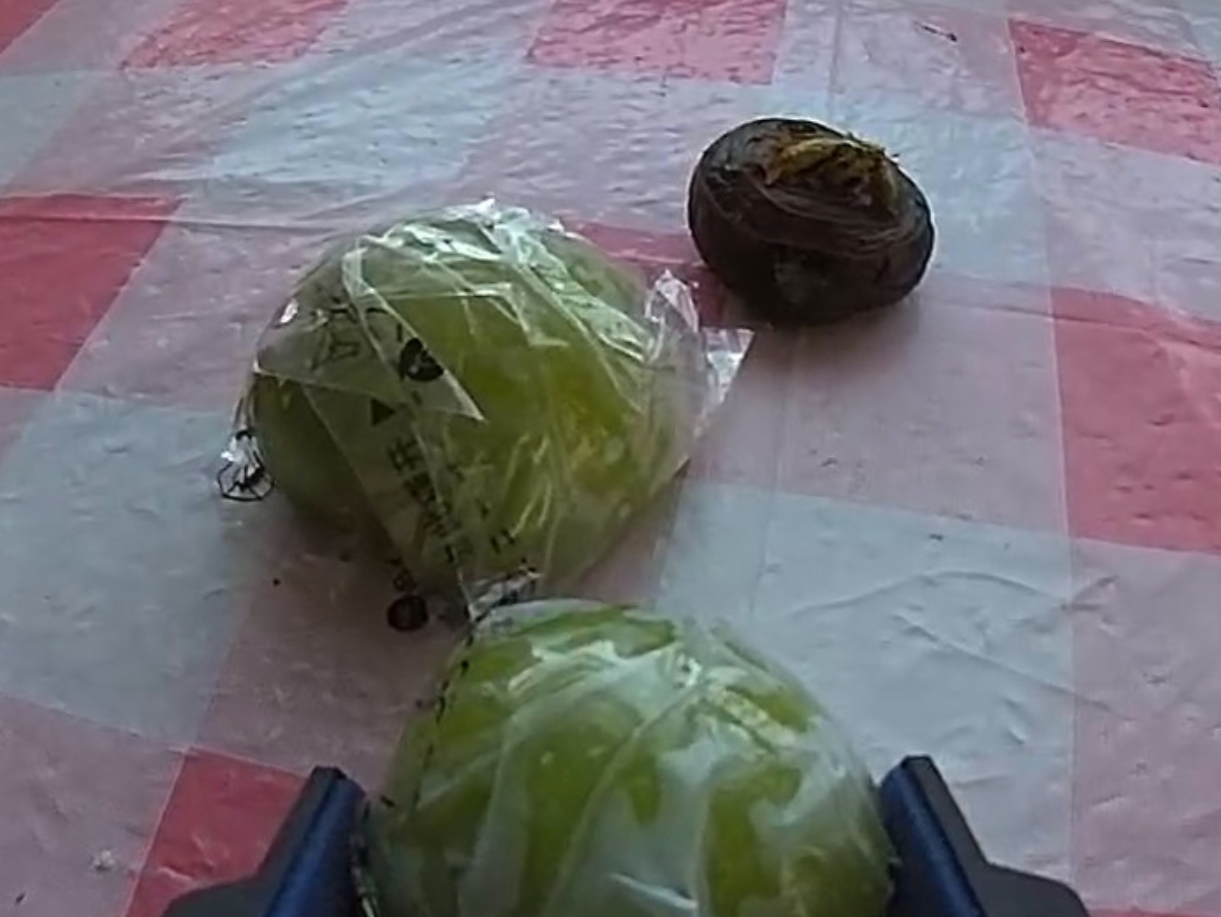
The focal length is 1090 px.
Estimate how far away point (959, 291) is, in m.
0.18
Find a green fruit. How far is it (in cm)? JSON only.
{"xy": [625, 845], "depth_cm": 9.3}
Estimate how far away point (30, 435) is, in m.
0.17
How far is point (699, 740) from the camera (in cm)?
9.9
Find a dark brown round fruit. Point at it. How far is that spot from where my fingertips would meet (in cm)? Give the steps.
Where the fingertips would meet: at (633, 822), depth ≈ 12.9 cm
Dark brown round fruit: at (810, 226), depth ≈ 16.5 cm
Ahead = object depth − fingertip depth = 16.5 − 12.9 = 3.6 cm
Right of the fingertips ≈ 2.8 cm
Down from the fingertips ≈ -8.3 cm
Total distance = √(ahead² + right² + down²) = √(3.6² + 2.8² + (-8.3)²) = 9.5 cm
